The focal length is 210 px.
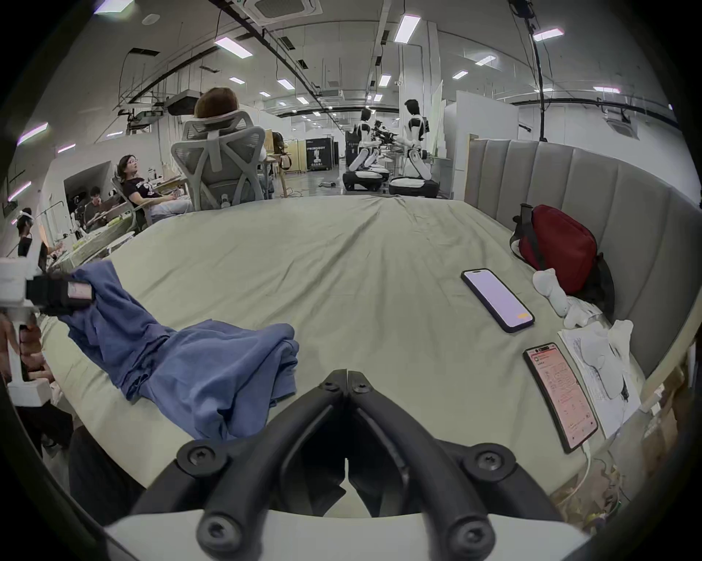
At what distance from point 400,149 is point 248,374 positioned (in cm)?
404.3

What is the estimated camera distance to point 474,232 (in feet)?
1.897

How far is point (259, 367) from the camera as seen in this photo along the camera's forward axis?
195mm

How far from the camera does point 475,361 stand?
222 mm

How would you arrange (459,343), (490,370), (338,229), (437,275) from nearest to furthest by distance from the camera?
1. (490,370)
2. (459,343)
3. (437,275)
4. (338,229)

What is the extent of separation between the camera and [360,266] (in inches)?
16.19

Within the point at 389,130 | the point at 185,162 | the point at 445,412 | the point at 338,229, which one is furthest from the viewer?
the point at 389,130

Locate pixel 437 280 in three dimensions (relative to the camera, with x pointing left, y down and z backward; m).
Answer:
(-0.161, 0.000, -0.369)

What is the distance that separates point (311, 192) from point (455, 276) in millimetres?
3761

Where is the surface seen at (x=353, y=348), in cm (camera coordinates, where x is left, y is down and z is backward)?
(-0.2, 8.4, -25.1)

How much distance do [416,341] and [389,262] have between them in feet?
0.672

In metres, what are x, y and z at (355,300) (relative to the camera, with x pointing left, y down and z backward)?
(-0.007, 0.031, -0.325)

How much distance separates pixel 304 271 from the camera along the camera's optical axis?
0.399 metres

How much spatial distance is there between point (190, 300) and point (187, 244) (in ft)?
1.258

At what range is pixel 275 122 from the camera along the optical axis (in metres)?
6.106

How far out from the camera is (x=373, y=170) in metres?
3.541

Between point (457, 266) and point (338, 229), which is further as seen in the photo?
point (338, 229)

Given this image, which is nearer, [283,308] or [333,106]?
[283,308]

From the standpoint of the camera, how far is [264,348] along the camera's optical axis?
20.5 cm

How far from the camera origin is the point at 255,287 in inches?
13.91

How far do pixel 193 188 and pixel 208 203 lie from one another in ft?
0.586

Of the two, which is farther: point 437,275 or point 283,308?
point 437,275

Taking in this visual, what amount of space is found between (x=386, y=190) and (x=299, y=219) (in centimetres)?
323.6
